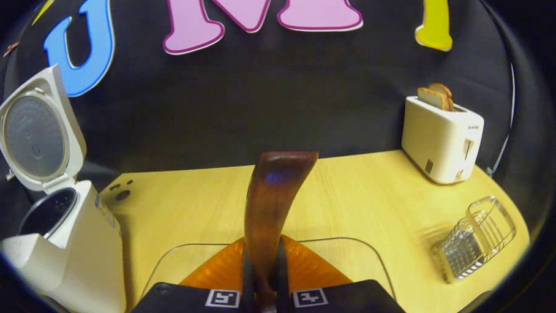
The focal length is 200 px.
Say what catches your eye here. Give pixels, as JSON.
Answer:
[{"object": "clear tray", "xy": [355, 253]}, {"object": "holder", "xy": [474, 237]}, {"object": "toaster", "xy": [443, 139]}]

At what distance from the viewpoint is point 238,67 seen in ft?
0.997

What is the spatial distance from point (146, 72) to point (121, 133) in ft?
0.706

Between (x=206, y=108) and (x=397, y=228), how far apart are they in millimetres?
432

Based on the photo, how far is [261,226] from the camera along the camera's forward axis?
9.0 cm

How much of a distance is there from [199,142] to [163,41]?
0.899 ft

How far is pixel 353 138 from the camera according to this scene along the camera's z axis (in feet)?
1.464

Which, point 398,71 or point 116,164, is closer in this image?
point 398,71

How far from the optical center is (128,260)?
225mm

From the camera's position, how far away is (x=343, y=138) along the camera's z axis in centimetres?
44.6

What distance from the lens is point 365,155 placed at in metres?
0.473

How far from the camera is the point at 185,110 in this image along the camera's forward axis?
36.1 cm

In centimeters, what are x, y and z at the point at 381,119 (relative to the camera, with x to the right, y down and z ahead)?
(24.9, -9.8, 41.5)

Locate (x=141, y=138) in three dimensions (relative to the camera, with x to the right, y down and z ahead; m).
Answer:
(-0.346, -0.051, 0.407)

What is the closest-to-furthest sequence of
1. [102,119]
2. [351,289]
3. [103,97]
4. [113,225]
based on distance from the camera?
[351,289]
[113,225]
[103,97]
[102,119]

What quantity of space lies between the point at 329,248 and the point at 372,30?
0.429 meters

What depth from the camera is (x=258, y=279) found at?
0.295 feet

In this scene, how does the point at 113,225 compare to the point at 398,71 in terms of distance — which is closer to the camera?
the point at 113,225
